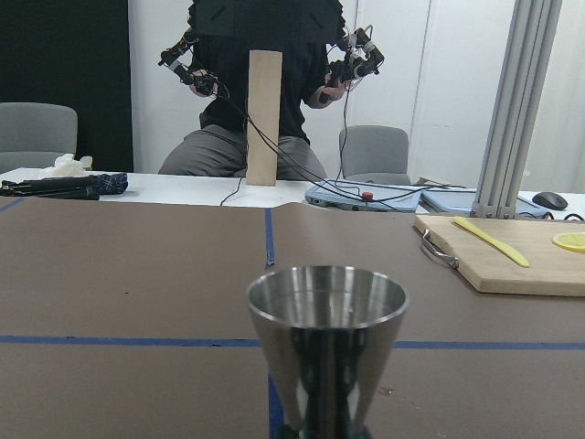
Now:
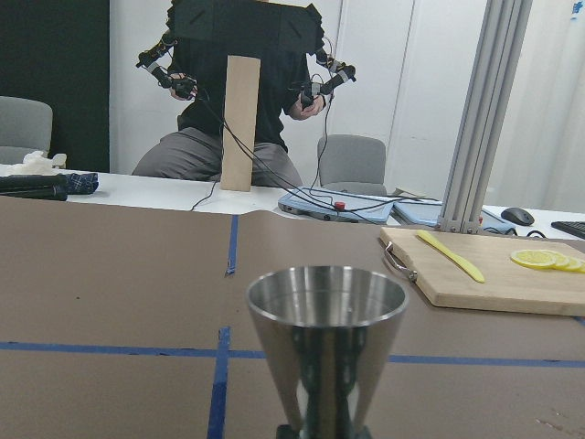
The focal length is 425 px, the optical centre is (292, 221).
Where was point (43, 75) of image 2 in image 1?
[67, 79]
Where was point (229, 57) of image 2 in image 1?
[251, 51]
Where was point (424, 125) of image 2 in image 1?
[446, 112]
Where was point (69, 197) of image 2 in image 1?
[100, 197]
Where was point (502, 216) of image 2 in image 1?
[533, 201]
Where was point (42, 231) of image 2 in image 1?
[84, 230]
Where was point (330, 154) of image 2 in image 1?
[352, 145]
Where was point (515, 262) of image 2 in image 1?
[558, 245]
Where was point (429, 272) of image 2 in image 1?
[470, 258]
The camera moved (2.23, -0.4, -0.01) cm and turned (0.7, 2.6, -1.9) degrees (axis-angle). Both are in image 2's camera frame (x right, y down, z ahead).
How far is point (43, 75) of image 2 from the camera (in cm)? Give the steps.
In image 1: (67, 79)
Lens distortion: small
Without the rotation = (67, 79) rotated by (-0.7, -2.6, 1.9) degrees = (48, 73)
Disparity in x = 48 − 43 = 5 px, too small to triangulate
Depth ≈ 220.0 cm
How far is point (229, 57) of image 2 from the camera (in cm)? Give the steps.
In image 1: (251, 51)
Lens distortion: small
Without the rotation = (251, 51) rotated by (-0.7, -2.6, 1.9) degrees = (237, 55)
Disparity in x = 237 − 229 = 8 px, too small to triangulate
Depth ≈ 121.6 cm
